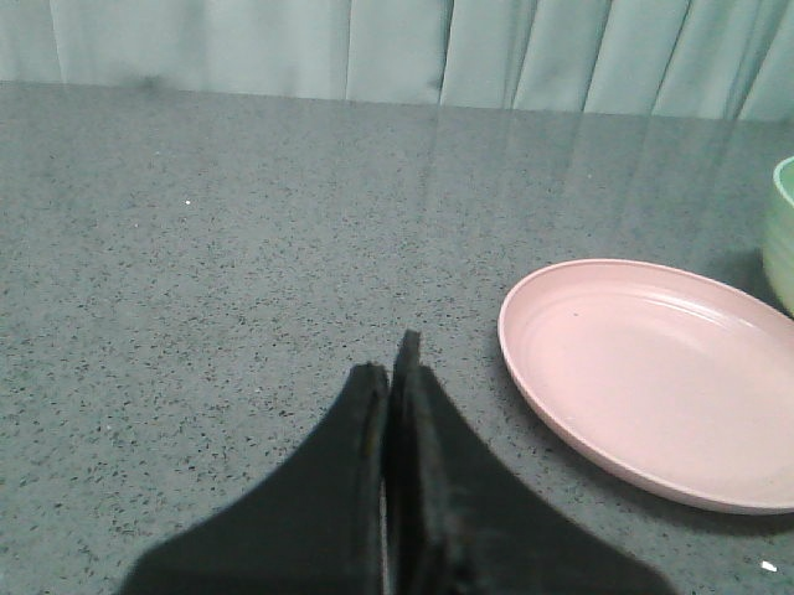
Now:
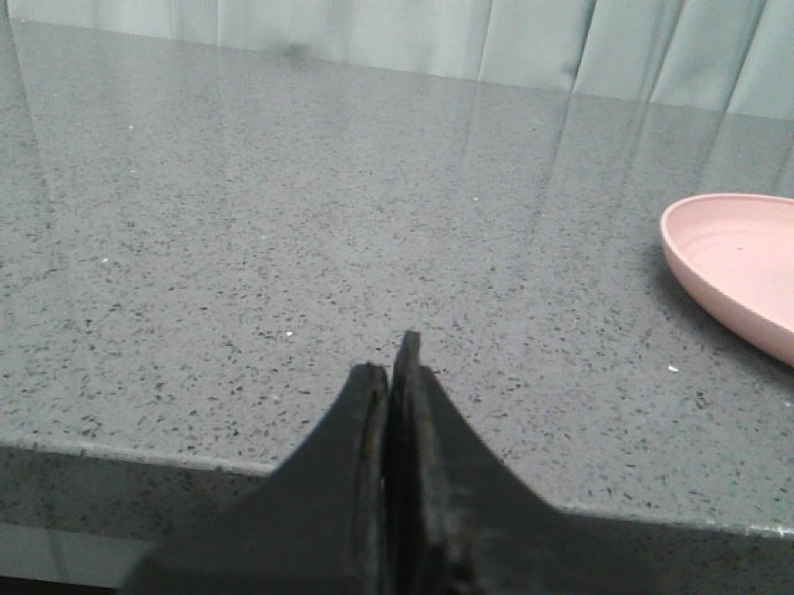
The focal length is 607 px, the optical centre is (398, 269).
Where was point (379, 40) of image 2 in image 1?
[238, 66]
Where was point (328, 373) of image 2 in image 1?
hidden
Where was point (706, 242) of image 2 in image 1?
[546, 313]
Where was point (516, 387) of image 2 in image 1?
hidden
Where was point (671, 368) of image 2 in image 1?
hidden
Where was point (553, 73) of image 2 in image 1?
[419, 88]
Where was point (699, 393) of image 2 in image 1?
hidden
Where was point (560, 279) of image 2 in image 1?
hidden
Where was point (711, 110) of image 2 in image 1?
[569, 112]
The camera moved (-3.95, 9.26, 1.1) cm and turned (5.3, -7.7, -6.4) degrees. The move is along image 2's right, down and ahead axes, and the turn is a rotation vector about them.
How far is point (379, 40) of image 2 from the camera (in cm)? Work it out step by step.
Match in image 1: (238, 66)
Lens distortion: small
Without the rotation = (238, 66) rotated by (-5.3, 7.7, 6.4) degrees = (345, 119)
Disparity in y = 119 - 40 = 79 px
Pixels from centre = 119 - 269 = -150 px
Depth = (focal length × move down - pixels from centre × move ahead) / disparity = (607 × 9.26 - (-150) × 1.1) / 79 = (5620.82 - (-165)) / 79 = 5785.82 / 79 = 73.2 cm
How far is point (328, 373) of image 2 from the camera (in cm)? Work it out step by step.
Match in image 1: hidden, so can't triangulate
Estimated depth ≈ 22.7 cm
